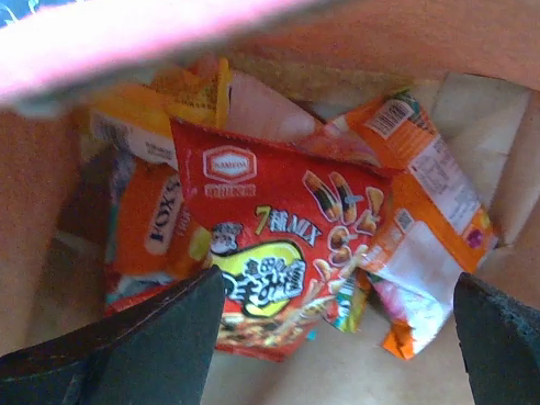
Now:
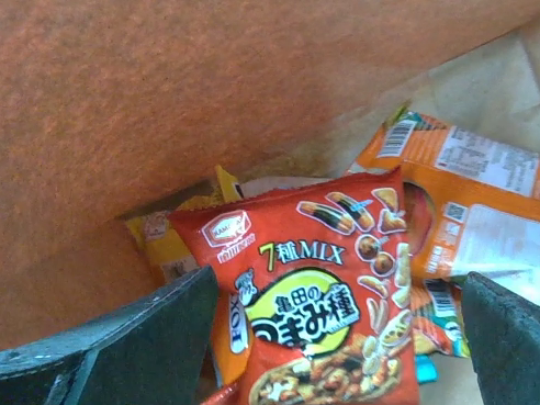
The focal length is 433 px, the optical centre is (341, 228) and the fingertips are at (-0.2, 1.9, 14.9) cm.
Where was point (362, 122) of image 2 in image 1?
[365, 76]
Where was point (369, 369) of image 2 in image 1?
[279, 331]
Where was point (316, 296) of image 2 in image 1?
[279, 268]
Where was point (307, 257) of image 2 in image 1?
[291, 232]
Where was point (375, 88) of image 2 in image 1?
[400, 61]
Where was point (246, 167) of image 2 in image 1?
[236, 51]
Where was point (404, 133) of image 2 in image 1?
[399, 116]
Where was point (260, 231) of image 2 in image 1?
[262, 186]
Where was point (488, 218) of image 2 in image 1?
[424, 239]
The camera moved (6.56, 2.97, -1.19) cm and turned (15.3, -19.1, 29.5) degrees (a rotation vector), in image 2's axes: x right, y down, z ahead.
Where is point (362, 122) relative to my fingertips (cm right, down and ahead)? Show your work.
Match in image 1: (365, 76)
Lens distortion: small
Corrected for the turn = (365, 76) rotated by (-15.3, 19.1, -29.5) degrees = (455, 161)
Parallax in x = 455 - 362 = 93 px
Pixels from centre = 455 - 341 = 114 px
Depth = (focal length · move right - pixels from centre · move ahead) / parallax = (433 · 6.56 - 114 · (-1.19)) / 93 = (2840.48 - (-135.66)) / 93 = 2976.14 / 93 = 32.0 cm
Right of the camera = (x - centre x) · depth / focal length = (362 - 341) · 32.0 / 433 = 1.6 cm
Down from the camera = (y - centre y) · depth / focal length = (122 - 228) · 32.0 / 433 = -7.8 cm
Offset = (right, down, depth) - fingertips = (1.6, -7.8, 32.0) - (-0.2, 1.9, 14.9) = (1.8, -9.7, 17.1) cm
Between the fingers? no
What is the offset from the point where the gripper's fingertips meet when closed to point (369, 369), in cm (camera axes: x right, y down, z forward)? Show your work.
Match in image 1: (279, 331)
Lens distortion: small
Corrected for the turn = (279, 331) rotated by (-15.3, 19.1, -29.5) degrees = (521, 447)
Parallax in x = 521 - 369 = 152 px
Pixels from centre = 521 - 341 = 180 px
Depth = (focal length · move right - pixels from centre · move ahead) / parallax = (433 · 6.56 - 180 · (-1.19)) / 152 = (2840.48 - (-214.2)) / 152 = 3054.68 / 152 = 20.1 cm
Right of the camera = (x - centre x) · depth / focal length = (369 - 341) · 20.1 / 433 = 1.3 cm
Down from the camera = (y - centre y) · depth / focal length = (369 - 228) · 20.1 / 433 = 6.5 cm
Offset = (right, down, depth) - fingertips = (1.3, 6.5, 20.1) - (-0.2, 1.9, 14.9) = (1.5, 4.6, 5.2) cm
Between the fingers? no
